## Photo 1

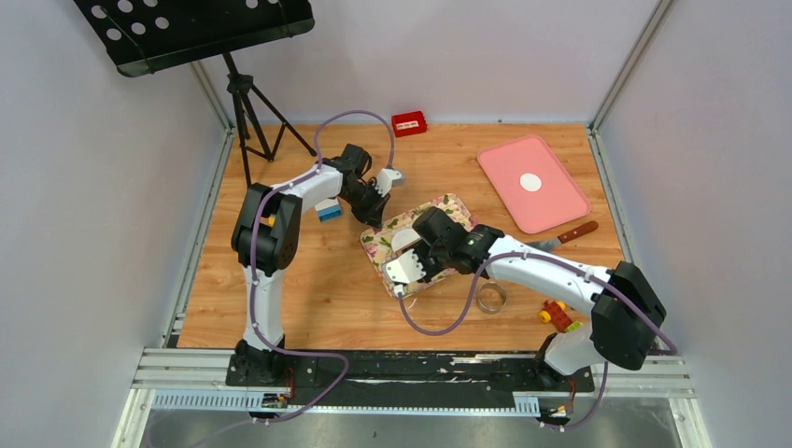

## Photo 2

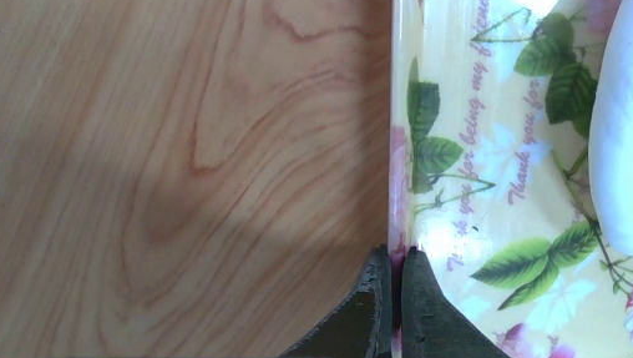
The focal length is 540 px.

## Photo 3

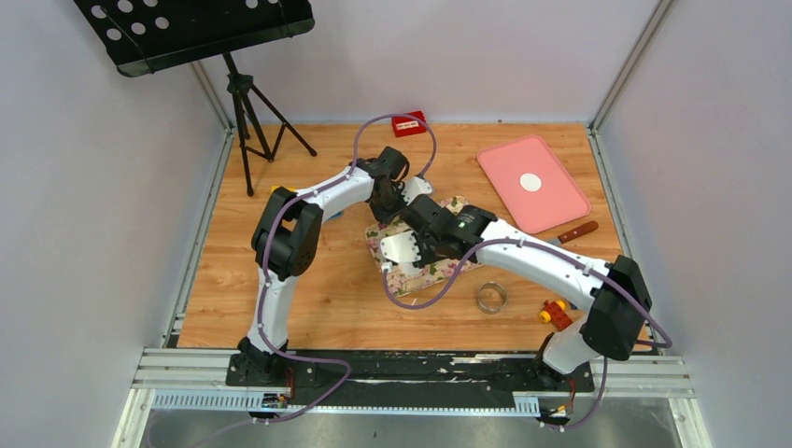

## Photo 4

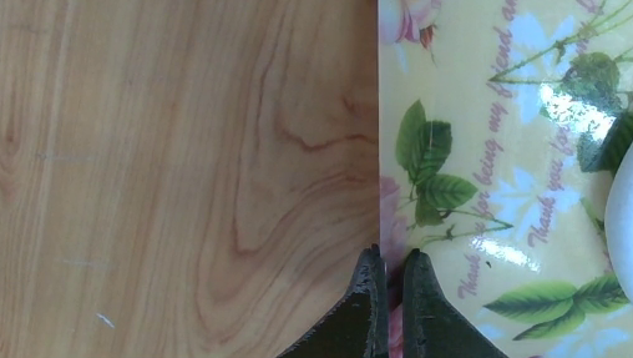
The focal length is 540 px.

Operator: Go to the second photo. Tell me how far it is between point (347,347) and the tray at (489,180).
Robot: Just about 8.2 centimetres.
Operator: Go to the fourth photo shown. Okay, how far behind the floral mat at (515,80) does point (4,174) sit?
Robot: Roughly 4.6 centimetres farther from the camera.
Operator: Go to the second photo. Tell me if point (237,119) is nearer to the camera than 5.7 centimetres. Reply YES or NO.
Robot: NO.
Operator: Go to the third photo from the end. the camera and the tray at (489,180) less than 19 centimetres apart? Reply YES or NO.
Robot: YES.
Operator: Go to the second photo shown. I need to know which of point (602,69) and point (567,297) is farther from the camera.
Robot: point (567,297)
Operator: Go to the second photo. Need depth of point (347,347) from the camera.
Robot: Looks like 8.1 centimetres.
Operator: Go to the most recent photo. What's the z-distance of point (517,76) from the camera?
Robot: I'd estimate 11.9 centimetres.
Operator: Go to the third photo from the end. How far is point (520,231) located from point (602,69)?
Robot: It comes to 5.1 centimetres.
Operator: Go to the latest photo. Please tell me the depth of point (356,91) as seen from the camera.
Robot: Its depth is about 13.2 centimetres.
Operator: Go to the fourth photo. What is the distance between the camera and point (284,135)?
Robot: 14.2 centimetres or so.
